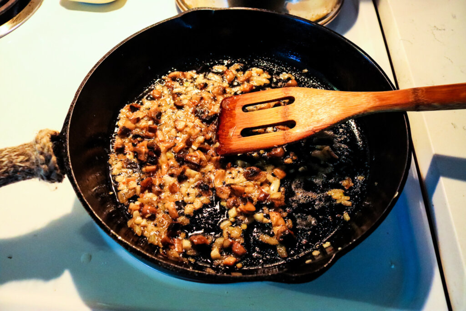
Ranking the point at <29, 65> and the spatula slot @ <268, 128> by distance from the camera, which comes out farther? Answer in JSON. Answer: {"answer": "point at <29, 65>"}
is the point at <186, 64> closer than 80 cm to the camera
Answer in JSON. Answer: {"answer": true}
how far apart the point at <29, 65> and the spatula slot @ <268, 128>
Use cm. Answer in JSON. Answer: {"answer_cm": 22.2}
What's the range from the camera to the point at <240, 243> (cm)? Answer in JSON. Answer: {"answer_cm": 25.1}
